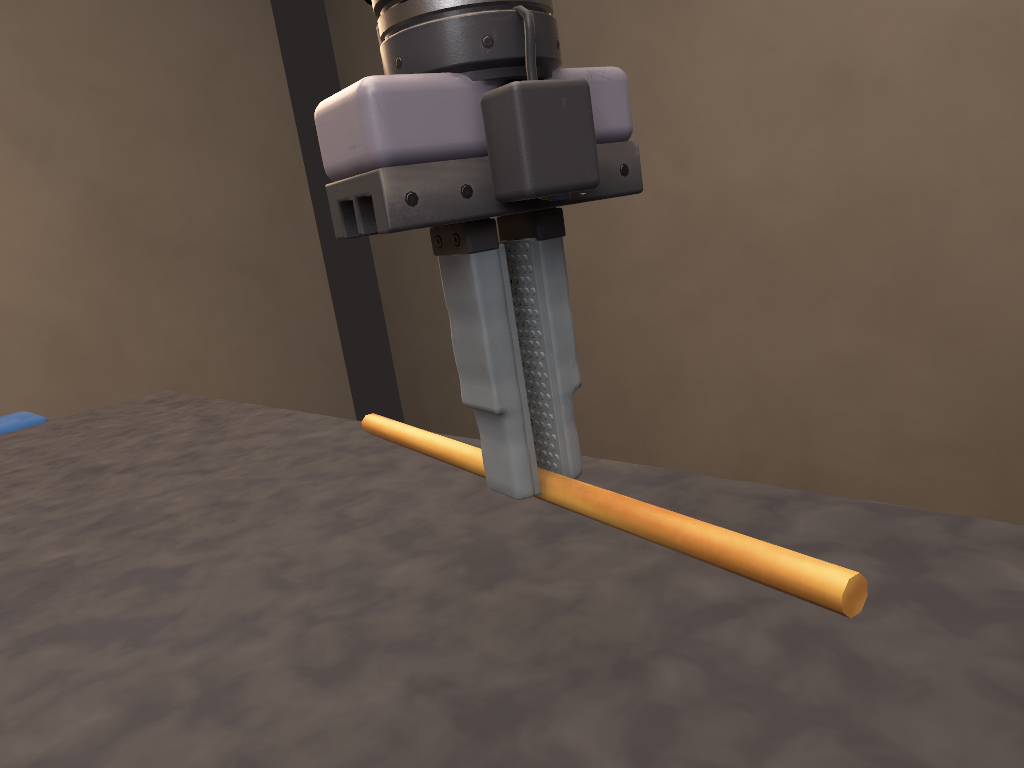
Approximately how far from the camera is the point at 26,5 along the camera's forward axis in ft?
6.998

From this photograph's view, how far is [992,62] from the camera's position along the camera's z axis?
1.499 m

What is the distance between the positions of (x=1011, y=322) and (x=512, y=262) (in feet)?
5.486

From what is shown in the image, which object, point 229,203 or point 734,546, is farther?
point 229,203

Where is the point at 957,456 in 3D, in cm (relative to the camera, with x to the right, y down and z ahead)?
(102.0, 16.6, 174.0)

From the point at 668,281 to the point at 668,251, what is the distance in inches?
3.35

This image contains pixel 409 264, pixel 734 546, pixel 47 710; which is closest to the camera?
pixel 734 546

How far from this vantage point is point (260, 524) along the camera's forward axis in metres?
0.751

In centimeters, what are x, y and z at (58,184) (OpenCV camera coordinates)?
(-132.1, -58.1, 221.2)

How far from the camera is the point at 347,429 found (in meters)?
1.065

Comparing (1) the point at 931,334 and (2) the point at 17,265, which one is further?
(2) the point at 17,265

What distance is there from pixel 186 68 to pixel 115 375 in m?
1.011

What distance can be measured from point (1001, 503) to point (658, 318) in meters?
0.961

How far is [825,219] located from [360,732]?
1.721m

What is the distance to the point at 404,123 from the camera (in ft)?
0.775

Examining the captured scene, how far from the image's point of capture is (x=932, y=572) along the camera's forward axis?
0.483m

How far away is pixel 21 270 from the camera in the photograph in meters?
2.158

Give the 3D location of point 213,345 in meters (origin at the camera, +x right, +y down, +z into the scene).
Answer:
(-1.005, -0.130, 2.558)

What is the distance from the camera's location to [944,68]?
5.112 feet

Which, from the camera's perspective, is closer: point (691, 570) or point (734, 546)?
point (734, 546)

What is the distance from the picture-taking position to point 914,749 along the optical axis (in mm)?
343

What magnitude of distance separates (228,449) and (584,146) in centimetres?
92.5

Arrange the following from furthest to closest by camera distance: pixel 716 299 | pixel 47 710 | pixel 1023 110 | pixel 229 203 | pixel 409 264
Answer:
pixel 409 264 → pixel 229 203 → pixel 716 299 → pixel 1023 110 → pixel 47 710
